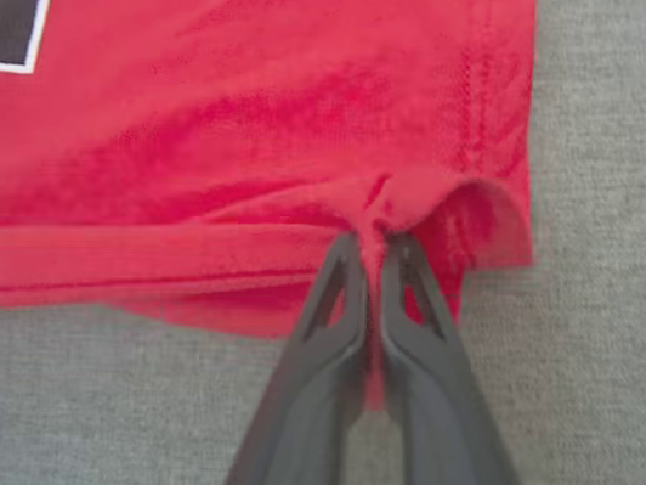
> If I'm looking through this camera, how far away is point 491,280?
about 144 millimetres
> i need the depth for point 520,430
about 136 millimetres
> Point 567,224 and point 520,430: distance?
about 52 millimetres
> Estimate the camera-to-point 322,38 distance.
about 170 millimetres
